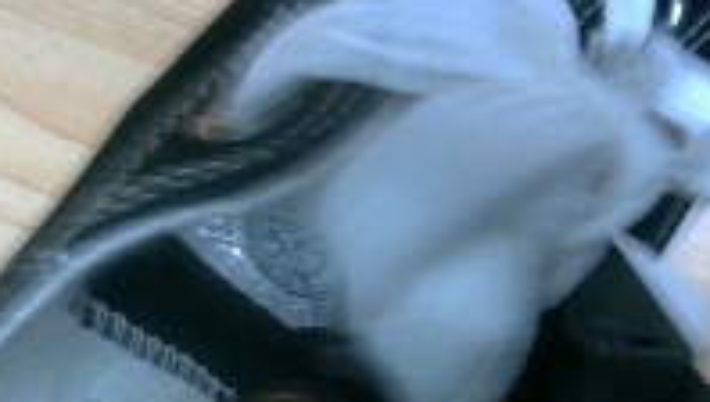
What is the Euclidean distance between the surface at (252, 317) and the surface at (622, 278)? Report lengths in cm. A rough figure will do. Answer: 4
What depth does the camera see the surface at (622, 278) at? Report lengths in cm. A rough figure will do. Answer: 9
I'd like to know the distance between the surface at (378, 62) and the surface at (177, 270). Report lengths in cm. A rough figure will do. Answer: 3
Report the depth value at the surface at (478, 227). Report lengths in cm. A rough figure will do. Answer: 8
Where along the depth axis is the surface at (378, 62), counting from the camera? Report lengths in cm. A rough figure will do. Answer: 9
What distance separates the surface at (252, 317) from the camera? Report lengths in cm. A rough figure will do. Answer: 9
